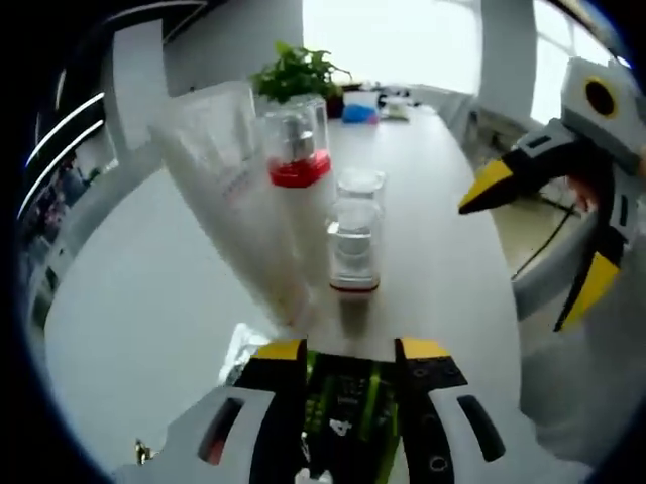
Note to self: check how much farther the sachet at (343, 398) is from the camera than the tube at (237, 201). In centimetres, please. No need to be exact.
Answer:
~5 centimeters
how far the pump bottle at (298, 146) from the tube at (237, 201)
In centimetres, please. No need to be exact.
Answer:
~5 centimeters
The pump bottle at (298, 146) is how far from the camera (centimetres)? No need to be exact.
Answer:
~11 centimeters
Ranking the point at (192, 391) and the small bottles at (353, 242) by distance from the camera, which comes out farther?
Answer:
The point at (192, 391)
Figure out whether the point at (437, 156) or the leafy potted plant at (298, 71) is nearer the camera.
Answer:
The point at (437, 156)
Determine whether the point at (325, 417) is located at a distance greater than 7 centimeters from the camera.
Answer:
Yes
